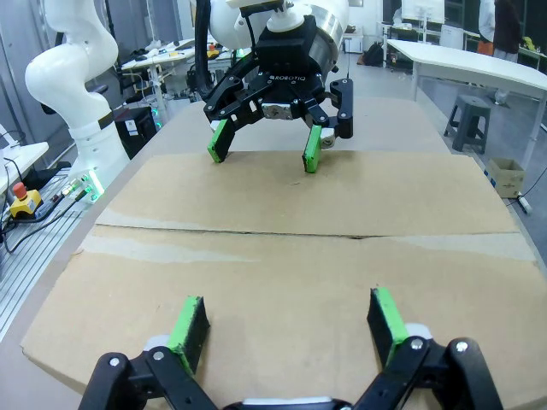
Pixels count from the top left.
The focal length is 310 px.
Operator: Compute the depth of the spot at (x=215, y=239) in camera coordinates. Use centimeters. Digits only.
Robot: 20.8
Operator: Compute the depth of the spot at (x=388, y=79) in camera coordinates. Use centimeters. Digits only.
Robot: 354.6
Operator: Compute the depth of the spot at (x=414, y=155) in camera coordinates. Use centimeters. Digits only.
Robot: 27.9
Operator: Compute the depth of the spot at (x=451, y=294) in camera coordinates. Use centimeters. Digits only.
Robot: 15.2
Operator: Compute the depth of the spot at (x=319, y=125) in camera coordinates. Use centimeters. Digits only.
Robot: 25.9
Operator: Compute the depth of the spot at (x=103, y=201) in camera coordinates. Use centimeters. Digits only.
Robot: 44.9
